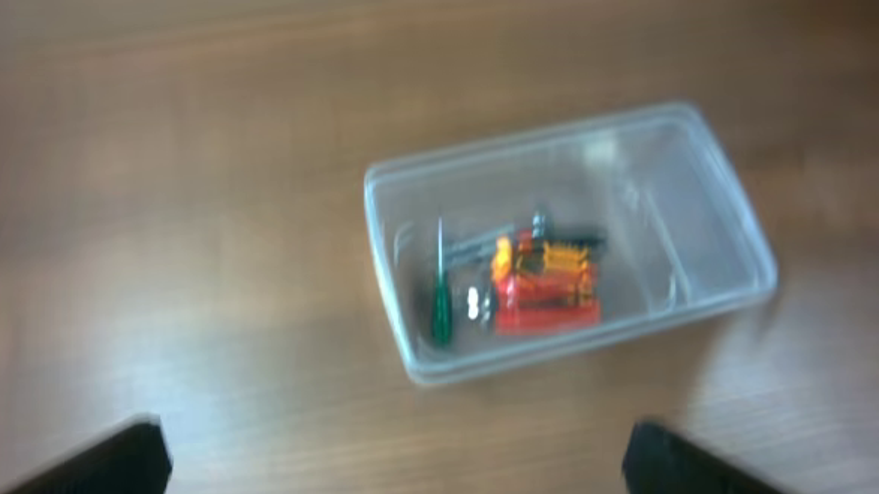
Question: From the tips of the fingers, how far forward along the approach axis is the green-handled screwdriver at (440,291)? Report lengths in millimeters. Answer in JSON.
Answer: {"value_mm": 352}

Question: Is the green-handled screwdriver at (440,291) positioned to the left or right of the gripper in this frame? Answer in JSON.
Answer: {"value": "right"}

